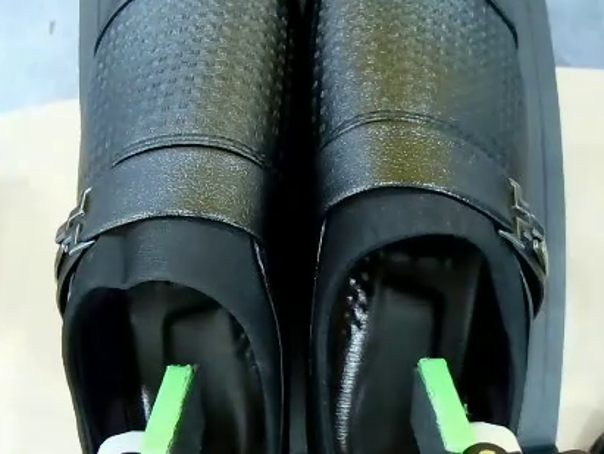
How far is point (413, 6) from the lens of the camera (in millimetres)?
158

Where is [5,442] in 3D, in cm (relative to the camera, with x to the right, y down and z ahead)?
(-19.6, 14.0, 29.3)

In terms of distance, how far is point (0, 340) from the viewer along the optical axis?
0.31 meters

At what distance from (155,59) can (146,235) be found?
0.06 metres

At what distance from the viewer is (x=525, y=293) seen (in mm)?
141

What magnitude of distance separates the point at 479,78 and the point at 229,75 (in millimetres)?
76

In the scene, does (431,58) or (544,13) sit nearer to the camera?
(431,58)

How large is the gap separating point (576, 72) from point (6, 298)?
41.5cm

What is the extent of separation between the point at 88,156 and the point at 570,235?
28.1cm

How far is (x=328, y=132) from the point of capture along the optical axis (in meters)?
0.15

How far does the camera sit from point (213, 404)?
141 millimetres

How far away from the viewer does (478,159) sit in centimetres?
13.9

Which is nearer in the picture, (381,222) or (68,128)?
(381,222)

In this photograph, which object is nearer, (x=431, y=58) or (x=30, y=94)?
(x=431, y=58)

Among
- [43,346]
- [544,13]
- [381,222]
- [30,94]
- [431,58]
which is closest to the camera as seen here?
[381,222]

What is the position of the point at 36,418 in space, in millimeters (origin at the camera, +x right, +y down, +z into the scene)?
(-170, 121, 296)

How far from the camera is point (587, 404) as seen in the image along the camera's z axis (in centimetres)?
28.7

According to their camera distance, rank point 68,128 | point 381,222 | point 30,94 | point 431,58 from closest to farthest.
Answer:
point 381,222, point 431,58, point 68,128, point 30,94

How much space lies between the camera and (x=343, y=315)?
0.453 ft

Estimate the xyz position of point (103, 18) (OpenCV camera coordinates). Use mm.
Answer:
(-89, -93, 215)

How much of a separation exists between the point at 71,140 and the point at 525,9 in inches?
11.13

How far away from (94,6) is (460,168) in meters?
0.18

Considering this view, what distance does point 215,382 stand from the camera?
0.14 m
